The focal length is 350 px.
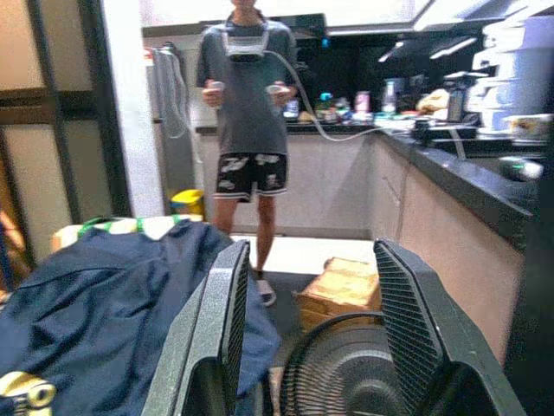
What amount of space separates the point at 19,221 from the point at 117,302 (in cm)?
92.3

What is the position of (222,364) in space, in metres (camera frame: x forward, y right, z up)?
(0.065, -0.010, -0.030)

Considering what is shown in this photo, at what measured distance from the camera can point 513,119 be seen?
101.7 cm

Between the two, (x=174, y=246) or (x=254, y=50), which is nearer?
(x=174, y=246)

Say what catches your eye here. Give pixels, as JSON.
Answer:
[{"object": "person", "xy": [247, 105]}]

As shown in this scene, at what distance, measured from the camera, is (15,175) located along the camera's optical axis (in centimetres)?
101.2

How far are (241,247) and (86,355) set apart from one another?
292 mm

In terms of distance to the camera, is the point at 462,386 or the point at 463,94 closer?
the point at 462,386

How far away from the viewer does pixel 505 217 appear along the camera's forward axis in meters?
0.47

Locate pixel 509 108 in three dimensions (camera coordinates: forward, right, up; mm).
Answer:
(1121, 738, 304)

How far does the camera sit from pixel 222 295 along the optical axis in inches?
3.01

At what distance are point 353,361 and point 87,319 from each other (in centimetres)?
39.8

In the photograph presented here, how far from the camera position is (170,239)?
481 millimetres

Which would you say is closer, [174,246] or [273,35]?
[174,246]

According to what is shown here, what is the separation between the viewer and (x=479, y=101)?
1.22 m

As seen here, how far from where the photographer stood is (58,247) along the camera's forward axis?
530mm

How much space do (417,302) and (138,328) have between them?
324mm

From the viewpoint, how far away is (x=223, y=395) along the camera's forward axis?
0.07 m
